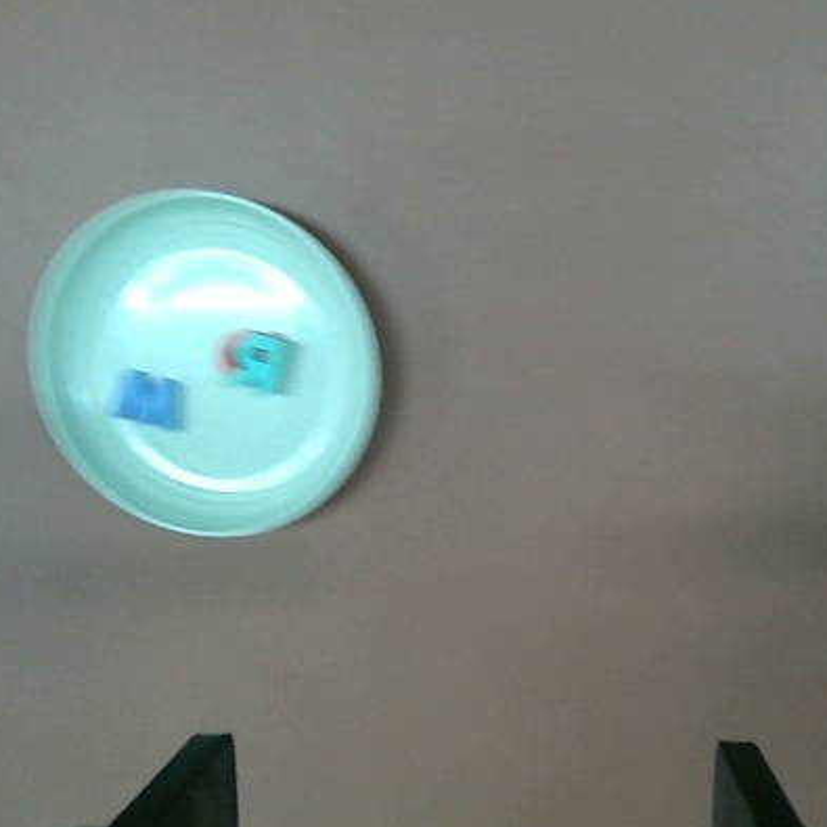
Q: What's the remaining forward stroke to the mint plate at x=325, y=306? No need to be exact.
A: Around 13 in to go.
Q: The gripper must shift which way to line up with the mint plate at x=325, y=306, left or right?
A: For the mint plate at x=325, y=306, it's left.
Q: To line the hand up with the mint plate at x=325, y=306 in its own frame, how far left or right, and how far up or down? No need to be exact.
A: The gripper should go 4 in to the left and 5 in up.
